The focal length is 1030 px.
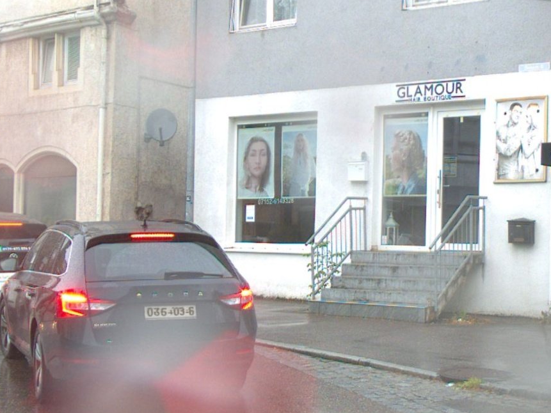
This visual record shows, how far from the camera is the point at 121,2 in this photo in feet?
72.1

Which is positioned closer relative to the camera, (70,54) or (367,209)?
(367,209)

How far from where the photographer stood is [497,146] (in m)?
16.1

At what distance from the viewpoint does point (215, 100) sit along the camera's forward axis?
65.8 ft

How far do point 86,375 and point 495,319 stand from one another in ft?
29.6

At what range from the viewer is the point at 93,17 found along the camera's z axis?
22.4 metres

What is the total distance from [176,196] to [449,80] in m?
8.76

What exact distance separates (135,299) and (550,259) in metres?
9.06

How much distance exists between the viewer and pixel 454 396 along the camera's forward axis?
362 inches

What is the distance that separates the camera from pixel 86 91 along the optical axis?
74.5 feet

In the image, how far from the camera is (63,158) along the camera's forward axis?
23440mm

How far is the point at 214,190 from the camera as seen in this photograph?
20.0 m

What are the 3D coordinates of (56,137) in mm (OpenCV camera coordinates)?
(-4814, -1453, 23378)

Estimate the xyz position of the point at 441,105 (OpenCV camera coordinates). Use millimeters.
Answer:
(2753, -1606, 17026)

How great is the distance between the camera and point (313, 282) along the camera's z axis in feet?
60.3

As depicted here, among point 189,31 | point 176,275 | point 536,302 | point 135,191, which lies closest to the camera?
point 176,275

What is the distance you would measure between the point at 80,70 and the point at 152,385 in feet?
51.3

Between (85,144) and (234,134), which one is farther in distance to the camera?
(85,144)

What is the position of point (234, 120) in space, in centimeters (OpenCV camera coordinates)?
(-77, -156, 1983)

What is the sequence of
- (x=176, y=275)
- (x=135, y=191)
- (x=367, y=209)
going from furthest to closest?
(x=135, y=191)
(x=367, y=209)
(x=176, y=275)

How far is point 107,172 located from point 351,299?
7923 millimetres

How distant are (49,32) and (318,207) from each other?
868cm

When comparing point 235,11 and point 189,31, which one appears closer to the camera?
point 235,11
